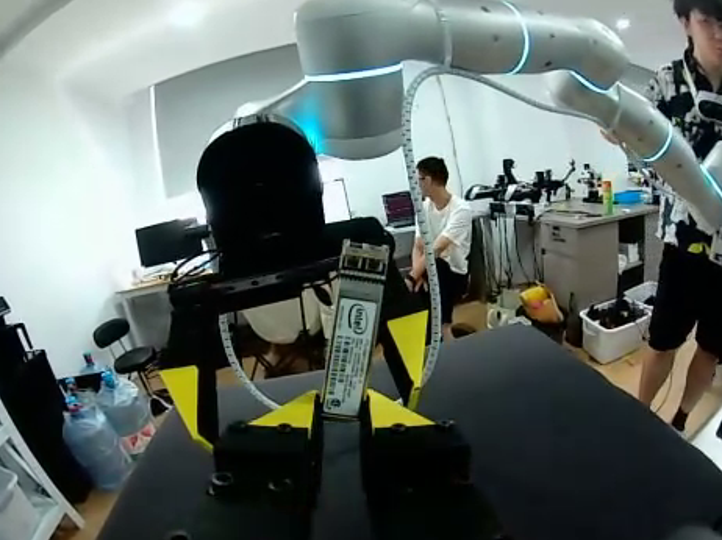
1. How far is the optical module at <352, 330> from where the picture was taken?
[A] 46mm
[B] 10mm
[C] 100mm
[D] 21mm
C
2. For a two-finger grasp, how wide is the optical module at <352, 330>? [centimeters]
1.4cm.
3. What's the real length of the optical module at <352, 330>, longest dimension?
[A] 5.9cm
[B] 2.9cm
A
